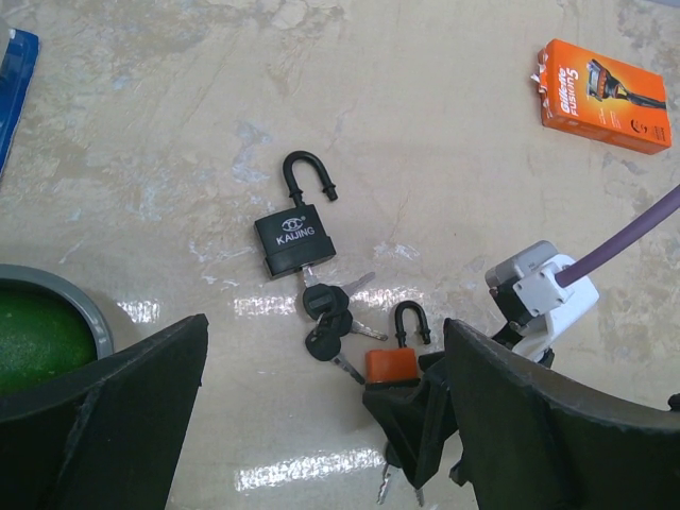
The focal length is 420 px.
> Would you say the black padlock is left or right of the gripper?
Left
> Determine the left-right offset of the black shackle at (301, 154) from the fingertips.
Left by 3.0 centimeters
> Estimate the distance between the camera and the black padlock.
About 32.9 centimeters
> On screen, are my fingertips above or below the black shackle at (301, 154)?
Below
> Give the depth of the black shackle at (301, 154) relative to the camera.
About 36.5 centimeters
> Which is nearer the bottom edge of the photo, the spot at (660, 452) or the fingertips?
The spot at (660, 452)
